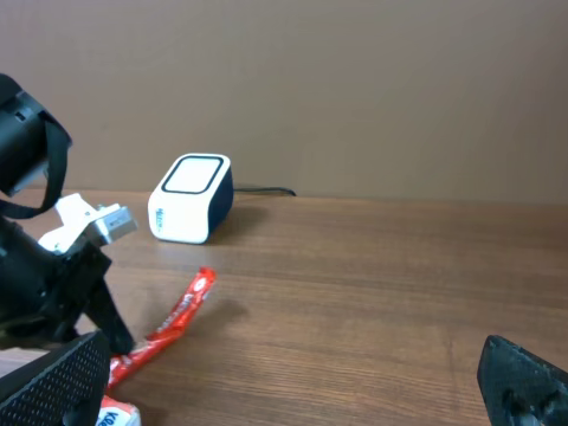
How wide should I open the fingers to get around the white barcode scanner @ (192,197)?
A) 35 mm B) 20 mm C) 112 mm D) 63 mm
C
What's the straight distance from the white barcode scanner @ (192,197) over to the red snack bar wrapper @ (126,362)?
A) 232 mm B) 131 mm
A
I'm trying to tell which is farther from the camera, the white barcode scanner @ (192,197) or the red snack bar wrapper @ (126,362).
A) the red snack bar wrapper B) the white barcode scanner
B
